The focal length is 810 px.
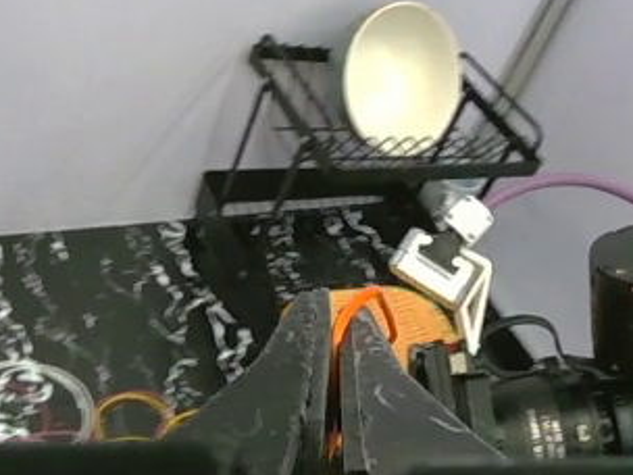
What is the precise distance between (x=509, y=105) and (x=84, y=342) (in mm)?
611

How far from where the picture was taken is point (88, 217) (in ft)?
3.000

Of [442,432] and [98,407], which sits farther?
[98,407]

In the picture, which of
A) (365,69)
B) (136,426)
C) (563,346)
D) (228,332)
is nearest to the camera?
(136,426)

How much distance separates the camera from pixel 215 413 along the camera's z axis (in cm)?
9.2

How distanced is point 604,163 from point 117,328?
0.584 meters

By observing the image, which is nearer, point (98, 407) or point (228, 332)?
point (98, 407)

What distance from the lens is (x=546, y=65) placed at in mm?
1006

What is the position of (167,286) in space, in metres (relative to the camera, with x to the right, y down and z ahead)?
(-0.161, 0.053, 0.894)

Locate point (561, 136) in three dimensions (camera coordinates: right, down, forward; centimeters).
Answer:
(30.6, -12.6, 99.8)

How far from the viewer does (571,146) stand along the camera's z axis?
3.237 ft

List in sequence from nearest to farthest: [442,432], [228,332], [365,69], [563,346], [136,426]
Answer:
[442,432], [136,426], [365,69], [228,332], [563,346]

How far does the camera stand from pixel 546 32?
988 millimetres

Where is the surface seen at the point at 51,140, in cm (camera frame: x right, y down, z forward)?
(-26.3, -9.7, 81.4)

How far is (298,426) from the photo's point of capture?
0.086 meters

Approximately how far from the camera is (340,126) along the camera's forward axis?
82.9 cm

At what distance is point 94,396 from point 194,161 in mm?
291

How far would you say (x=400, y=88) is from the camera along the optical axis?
0.844m

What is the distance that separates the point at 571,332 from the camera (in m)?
1.016

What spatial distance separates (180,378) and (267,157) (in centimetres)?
29.3

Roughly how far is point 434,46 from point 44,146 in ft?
1.342

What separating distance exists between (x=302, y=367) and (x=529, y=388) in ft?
1.005

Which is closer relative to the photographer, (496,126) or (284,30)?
(284,30)
